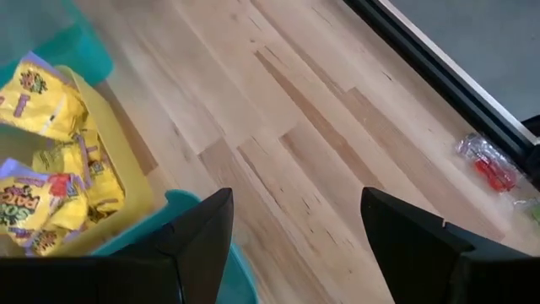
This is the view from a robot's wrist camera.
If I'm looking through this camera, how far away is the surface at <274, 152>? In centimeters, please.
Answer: Somewhere near 32.5 cm.
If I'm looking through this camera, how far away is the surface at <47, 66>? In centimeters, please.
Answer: Somewhere near 29.3 cm.
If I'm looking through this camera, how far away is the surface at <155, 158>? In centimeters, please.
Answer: Somewhere near 33.5 cm.
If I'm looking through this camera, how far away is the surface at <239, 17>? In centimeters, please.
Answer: Somewhere near 37.3 cm.
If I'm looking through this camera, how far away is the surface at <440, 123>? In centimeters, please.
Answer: Somewhere near 31.6 cm.
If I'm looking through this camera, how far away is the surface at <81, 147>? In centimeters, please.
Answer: Somewhere near 32.6 cm.
